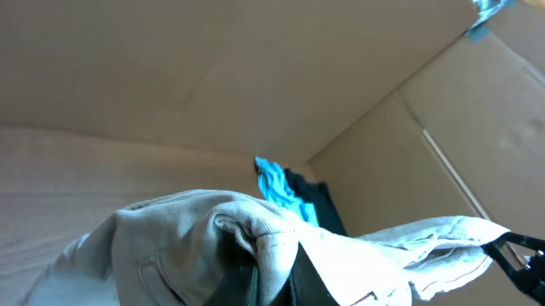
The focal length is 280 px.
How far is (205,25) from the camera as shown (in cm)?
52.3

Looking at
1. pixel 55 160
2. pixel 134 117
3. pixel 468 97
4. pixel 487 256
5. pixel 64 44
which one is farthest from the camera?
pixel 468 97

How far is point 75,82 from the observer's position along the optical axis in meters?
0.532

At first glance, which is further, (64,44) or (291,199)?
(291,199)

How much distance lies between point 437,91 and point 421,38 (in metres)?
0.199

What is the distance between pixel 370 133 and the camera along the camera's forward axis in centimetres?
104.6

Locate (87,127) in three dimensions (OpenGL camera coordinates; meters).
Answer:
(-0.437, 0.064, -0.642)

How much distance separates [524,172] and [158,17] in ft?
3.094

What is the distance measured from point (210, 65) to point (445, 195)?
0.784 meters

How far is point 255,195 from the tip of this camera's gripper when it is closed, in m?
0.819

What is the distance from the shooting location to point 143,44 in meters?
0.513

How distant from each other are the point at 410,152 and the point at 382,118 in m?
0.161

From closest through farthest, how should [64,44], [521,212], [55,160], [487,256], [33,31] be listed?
[487,256], [33,31], [64,44], [55,160], [521,212]

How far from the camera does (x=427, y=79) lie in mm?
902

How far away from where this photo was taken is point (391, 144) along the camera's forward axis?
3.231 ft

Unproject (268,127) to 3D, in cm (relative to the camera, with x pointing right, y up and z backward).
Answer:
(-1.7, 8.8, -90.0)

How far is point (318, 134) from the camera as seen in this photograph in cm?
106.5

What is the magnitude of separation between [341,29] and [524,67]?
531mm

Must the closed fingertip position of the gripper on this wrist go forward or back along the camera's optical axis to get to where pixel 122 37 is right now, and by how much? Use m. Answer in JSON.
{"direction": "forward", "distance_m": 0.394}

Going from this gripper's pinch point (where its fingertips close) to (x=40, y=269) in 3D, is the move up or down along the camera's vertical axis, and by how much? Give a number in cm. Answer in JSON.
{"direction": "down", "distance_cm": 16.1}

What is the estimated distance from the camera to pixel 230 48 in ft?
1.927

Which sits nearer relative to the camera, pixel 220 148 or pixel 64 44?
pixel 64 44

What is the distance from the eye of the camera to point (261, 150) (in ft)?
3.345

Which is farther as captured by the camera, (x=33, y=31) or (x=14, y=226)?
(x=14, y=226)

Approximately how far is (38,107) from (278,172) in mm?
668

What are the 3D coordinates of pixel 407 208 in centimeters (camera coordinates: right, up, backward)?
(45.1, -18.4, -92.9)

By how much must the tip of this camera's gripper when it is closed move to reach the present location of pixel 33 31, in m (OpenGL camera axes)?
(-0.380, 0.228, -0.340)
